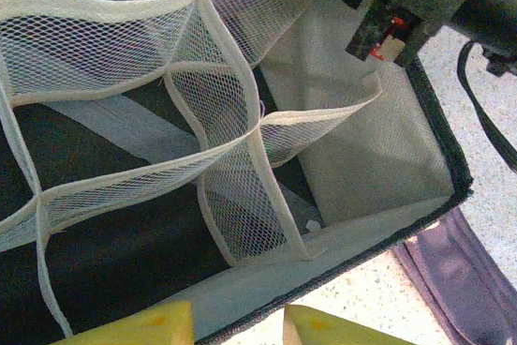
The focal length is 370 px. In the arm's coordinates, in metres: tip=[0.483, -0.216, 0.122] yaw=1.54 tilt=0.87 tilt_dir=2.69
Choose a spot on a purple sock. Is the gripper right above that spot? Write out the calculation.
Purple sock: at (465, 289)
Where the gripper would land: (216, 321)
Gap right in the image ≈ 0.240 m
Gap up in the image ≈ 0.015 m
Image right, in the arm's axes = (cos(yaw), sin(yaw)) = (cos(1.54), sin(1.54)) = (0.031, 1.000)
Image up, in the arm's axes = (-sin(yaw), cos(yaw)) = (-1.000, 0.031)
Move = gap right * image right + gap up * image up = 0.240 * (0.031, 1.000) + 0.015 * (-1.000, 0.031) = (-0.008, 0.240) m
New position = tip + move = (0.483, -0.216) + (-0.008, 0.240) = (0.475, 0.024) m
Distance to move = sqrt((-0.008)^2 + 0.240^2) = 0.240 m
Lined up (within 0.02 m)? 0.240 >= 0.02, so no
